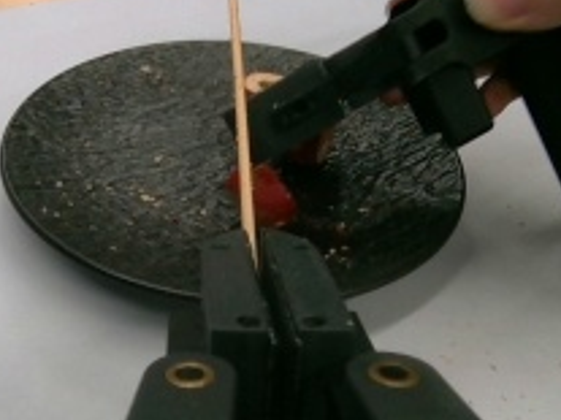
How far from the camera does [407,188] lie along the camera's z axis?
27.3cm

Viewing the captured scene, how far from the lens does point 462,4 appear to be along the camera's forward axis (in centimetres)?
20.2

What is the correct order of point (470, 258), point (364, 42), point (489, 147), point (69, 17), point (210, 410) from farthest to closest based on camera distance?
point (69, 17) → point (489, 147) → point (470, 258) → point (364, 42) → point (210, 410)

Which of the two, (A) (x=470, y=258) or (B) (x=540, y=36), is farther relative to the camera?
(A) (x=470, y=258)

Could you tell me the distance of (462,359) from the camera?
223 millimetres

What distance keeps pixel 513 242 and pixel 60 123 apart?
0.710 feet

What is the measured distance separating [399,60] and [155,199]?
0.368ft

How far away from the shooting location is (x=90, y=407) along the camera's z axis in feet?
0.592

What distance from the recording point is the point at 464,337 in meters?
0.232

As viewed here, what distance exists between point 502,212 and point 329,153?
0.283 feet

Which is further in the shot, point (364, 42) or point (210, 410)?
point (364, 42)

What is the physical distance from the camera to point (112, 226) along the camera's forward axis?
229mm

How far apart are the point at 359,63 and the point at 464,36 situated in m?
0.034

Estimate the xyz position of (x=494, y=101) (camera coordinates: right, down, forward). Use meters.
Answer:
(0.083, -0.042, 0.249)

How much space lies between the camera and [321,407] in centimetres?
7.9

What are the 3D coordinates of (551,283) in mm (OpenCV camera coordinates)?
(112, 31, 263)

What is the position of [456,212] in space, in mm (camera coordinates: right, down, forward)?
(70, 2, 253)

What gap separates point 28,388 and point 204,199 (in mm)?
111

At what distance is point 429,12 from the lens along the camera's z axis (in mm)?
203

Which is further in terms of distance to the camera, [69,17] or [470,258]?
[69,17]

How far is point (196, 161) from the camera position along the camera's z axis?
0.279m

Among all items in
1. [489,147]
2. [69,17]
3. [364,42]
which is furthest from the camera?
[69,17]

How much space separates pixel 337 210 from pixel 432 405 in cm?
19.9
